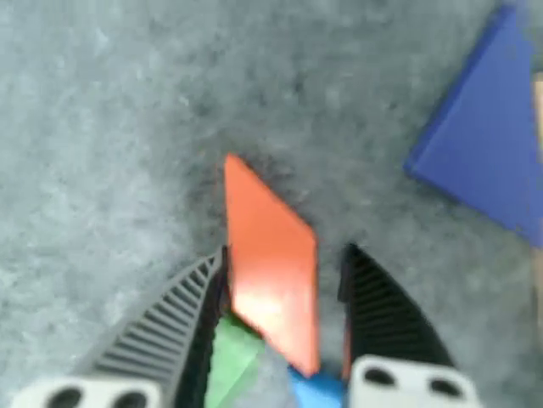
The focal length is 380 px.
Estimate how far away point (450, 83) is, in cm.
10.1
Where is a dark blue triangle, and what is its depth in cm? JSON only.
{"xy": [488, 161], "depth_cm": 9.9}
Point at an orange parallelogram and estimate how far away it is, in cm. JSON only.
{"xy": [271, 264], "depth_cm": 10.8}
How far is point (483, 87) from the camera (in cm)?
9.3
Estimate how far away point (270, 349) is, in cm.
13.4
